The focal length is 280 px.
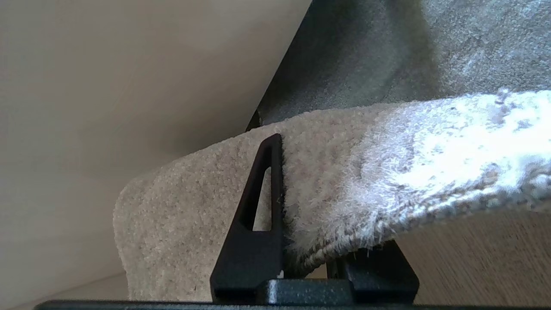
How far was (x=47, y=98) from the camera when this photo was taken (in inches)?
6.02

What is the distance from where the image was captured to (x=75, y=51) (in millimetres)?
141

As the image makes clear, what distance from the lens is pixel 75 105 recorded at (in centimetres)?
16.6

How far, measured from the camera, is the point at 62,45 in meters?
0.136

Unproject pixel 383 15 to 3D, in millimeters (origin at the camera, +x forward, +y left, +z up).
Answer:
(295, -114, 152)

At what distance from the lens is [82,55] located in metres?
0.145

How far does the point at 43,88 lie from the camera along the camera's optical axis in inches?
5.83

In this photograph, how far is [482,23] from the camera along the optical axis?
0.780 feet

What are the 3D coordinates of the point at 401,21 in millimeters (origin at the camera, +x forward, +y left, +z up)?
(285, -129, 140)

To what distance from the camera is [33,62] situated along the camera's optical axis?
0.444ft

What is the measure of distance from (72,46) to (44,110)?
0.047m

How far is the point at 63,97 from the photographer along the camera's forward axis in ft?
0.516

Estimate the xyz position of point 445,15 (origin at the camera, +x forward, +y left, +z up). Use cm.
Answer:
(25.5, -15.7, 13.2)
